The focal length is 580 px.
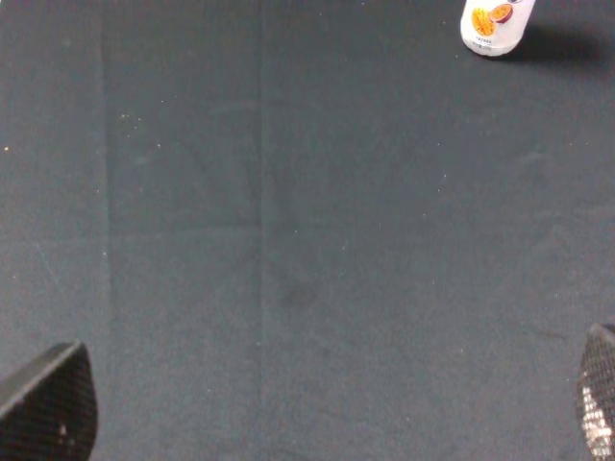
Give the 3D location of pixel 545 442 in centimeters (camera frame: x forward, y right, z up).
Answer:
(32.3, 13.1, -11.8)

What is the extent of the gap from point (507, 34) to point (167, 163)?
275 millimetres

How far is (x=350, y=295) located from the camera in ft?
1.204

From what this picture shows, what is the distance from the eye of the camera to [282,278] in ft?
1.224

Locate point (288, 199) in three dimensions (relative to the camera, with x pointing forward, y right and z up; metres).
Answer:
(0.404, -0.012, 0.019)

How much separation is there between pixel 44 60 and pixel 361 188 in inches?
10.84

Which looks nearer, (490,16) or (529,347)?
(529,347)

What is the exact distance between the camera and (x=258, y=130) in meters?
0.435

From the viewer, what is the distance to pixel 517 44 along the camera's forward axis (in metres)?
0.481

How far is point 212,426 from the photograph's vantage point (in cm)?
32.7

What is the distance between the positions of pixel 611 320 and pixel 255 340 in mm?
217

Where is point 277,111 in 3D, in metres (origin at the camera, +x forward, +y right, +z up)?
(0.444, -0.022, 0.088)

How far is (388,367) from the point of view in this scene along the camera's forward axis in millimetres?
344

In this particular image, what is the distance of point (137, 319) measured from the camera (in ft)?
1.176

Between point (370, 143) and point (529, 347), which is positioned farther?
point (370, 143)

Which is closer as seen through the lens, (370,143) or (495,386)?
(495,386)

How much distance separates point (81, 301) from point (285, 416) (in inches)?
5.74

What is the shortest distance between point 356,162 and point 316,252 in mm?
79

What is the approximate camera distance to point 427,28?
19.33 inches

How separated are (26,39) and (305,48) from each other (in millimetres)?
227

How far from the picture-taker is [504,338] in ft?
1.159
